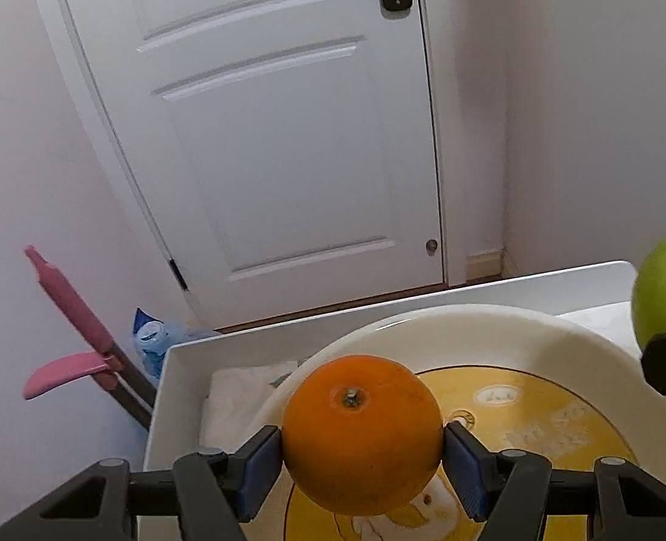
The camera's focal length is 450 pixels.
(1) i need the depth for the door at [279, 94]
(A) 66.1 in (B) 38.5 in (C) 22.5 in
Solution: B
(2) camera to pixel [230, 330] distance pls
(A) 244.5 in (B) 115.9 in (C) 55.0 in (D) 26.1 in
Solution: C
(3) I'd like the distance from the camera to the cream bowl at [600, 349].
(A) 4.0 in (B) 2.2 in (C) 7.2 in
Solution: C
